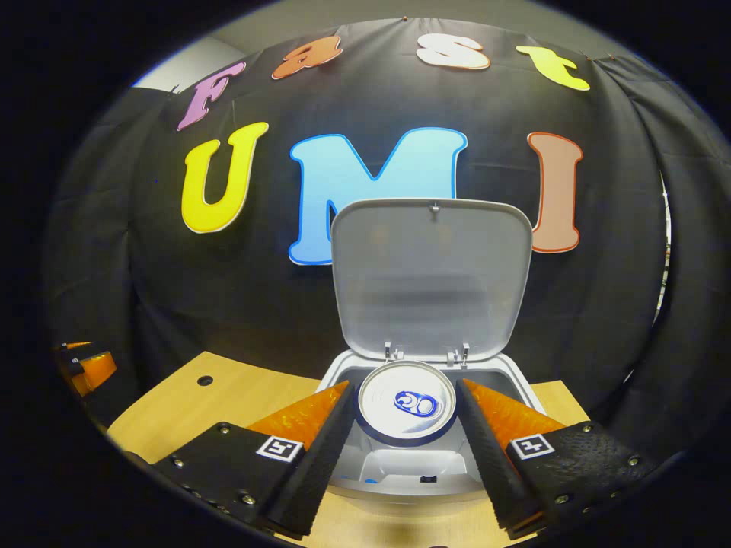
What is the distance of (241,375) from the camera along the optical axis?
569mm

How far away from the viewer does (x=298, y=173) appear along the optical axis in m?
0.435

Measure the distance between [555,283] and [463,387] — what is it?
1.405ft

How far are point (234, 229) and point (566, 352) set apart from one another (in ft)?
2.822

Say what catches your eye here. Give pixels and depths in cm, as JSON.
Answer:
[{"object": "open bin", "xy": [520, 380], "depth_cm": 17.7}, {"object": "can", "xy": [406, 412], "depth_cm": 11.2}]

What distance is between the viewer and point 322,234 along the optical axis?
44.5 centimetres

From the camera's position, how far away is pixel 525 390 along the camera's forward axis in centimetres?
16.0

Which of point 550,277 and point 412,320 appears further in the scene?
point 550,277

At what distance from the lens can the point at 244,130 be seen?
0.431 meters

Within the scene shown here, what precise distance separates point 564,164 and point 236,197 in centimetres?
69.6

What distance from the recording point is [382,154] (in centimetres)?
39.3

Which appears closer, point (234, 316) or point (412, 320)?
point (412, 320)

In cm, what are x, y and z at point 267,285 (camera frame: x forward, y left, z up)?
(50.9, 21.9, -2.8)

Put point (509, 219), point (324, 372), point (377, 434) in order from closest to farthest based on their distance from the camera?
point (377, 434)
point (509, 219)
point (324, 372)

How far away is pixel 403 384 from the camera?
0.410ft

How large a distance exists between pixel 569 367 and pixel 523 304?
28.7 centimetres

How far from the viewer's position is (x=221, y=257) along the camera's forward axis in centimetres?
52.2

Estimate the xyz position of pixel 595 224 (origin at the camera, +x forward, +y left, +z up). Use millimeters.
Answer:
(332, -485, 132)
